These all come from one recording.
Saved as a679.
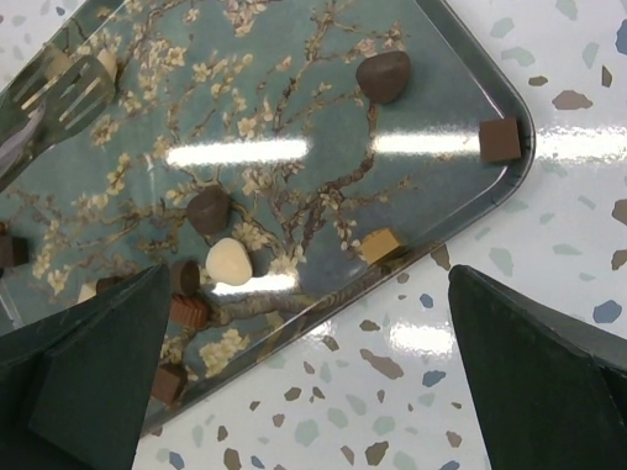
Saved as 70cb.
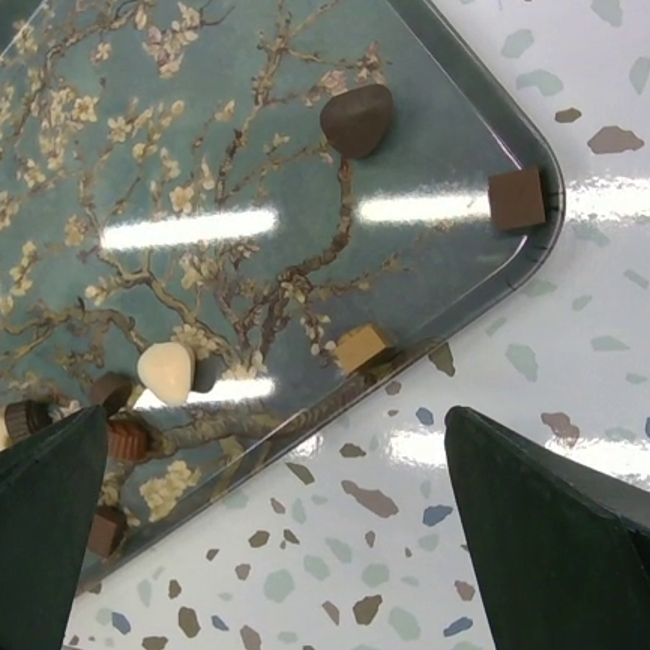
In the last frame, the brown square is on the right.
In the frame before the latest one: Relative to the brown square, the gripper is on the left.
